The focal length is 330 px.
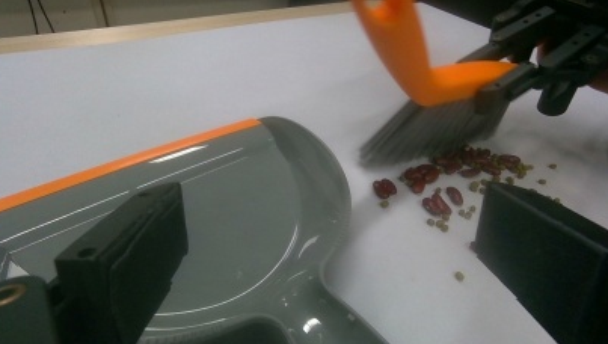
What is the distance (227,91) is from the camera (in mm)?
299

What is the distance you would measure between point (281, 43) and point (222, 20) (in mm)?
141

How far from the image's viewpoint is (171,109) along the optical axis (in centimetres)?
26.5

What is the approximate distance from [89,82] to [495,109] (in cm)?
31.9

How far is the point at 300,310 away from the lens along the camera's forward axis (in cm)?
15.6

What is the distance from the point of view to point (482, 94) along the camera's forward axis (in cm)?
21.4

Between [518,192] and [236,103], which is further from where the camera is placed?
[236,103]

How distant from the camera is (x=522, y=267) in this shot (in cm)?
7.0

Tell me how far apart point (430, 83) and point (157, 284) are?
17.6 centimetres

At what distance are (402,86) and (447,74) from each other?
0.113 ft

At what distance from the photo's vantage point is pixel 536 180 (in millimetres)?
265

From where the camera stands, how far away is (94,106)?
254 millimetres

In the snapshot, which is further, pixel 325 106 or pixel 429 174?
pixel 325 106

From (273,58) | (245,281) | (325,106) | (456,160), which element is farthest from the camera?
(273,58)

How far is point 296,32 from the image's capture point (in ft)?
1.425

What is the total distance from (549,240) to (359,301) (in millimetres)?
117

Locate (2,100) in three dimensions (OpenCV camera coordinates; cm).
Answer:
(-22.8, -5.4, 24.2)

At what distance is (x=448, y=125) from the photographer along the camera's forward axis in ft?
0.839

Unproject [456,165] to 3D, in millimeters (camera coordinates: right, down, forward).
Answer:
(121, -5, 262)

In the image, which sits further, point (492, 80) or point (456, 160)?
point (456, 160)

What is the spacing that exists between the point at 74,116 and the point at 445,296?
278 millimetres

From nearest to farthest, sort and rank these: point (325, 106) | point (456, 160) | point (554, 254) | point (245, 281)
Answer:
point (554, 254), point (245, 281), point (456, 160), point (325, 106)

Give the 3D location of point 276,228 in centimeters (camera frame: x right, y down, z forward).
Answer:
(-1.6, 3.3, 19.0)
